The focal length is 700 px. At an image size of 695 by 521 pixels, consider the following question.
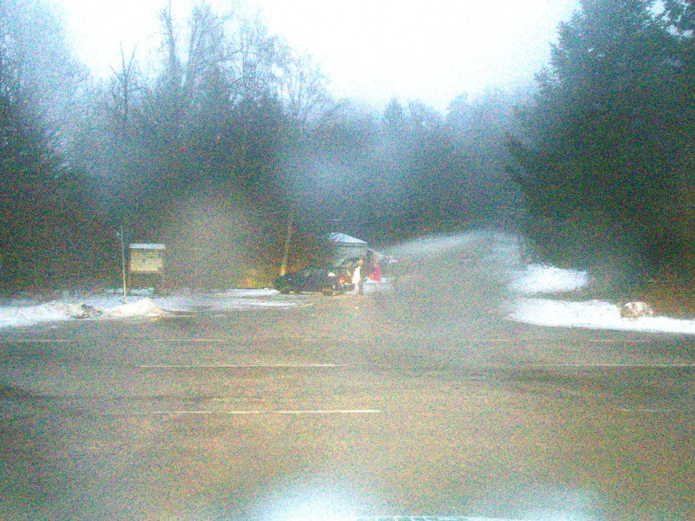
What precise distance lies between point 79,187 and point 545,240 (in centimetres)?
2253

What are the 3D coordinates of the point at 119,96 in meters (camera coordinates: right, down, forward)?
(-10.43, -7.16, 32.65)

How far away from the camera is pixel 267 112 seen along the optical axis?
118ft

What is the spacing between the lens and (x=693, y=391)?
843cm

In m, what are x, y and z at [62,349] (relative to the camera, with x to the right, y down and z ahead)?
(-5.06, 1.50, 12.69)

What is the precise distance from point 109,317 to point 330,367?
1222cm

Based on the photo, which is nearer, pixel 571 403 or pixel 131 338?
pixel 571 403

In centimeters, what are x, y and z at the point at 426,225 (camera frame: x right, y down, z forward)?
(779, -325, 6863)

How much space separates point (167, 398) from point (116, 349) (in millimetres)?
4951

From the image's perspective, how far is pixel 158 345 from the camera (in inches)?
522

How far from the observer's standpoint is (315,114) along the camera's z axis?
40.5 meters

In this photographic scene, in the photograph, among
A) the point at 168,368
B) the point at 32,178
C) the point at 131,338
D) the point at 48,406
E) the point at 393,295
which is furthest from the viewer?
the point at 393,295

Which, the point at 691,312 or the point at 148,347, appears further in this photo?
the point at 691,312

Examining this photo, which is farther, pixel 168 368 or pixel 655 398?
pixel 168 368

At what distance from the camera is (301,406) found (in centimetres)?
806

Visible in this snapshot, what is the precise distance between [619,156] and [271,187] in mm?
17041

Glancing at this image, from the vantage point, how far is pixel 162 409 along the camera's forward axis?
7559 millimetres

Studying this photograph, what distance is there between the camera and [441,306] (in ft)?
88.6

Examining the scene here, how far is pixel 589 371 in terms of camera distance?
1000cm

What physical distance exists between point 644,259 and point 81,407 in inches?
1482

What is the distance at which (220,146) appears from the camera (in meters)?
33.8

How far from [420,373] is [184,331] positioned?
27.0 ft

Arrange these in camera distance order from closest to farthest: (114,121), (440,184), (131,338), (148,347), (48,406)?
(48,406) → (148,347) → (131,338) → (114,121) → (440,184)
